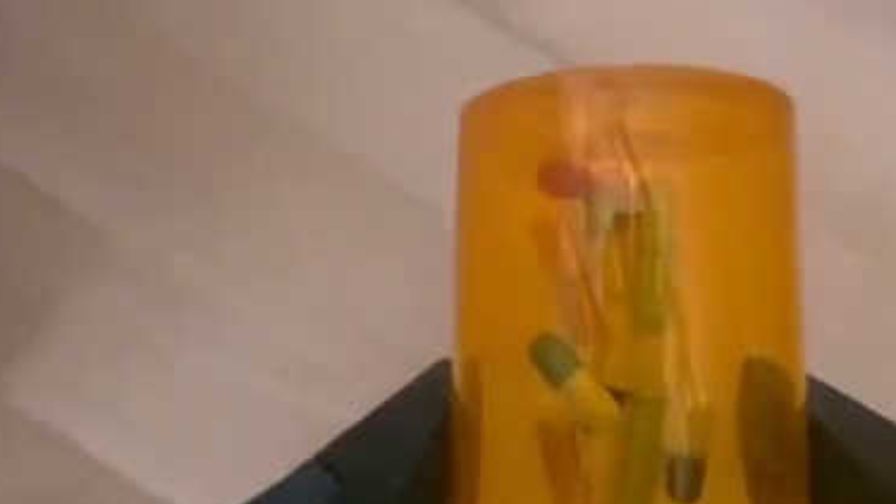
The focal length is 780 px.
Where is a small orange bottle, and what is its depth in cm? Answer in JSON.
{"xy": [627, 373], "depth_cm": 7.7}
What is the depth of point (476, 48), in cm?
19.7
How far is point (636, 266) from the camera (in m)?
0.078
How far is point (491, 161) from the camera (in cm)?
8.6
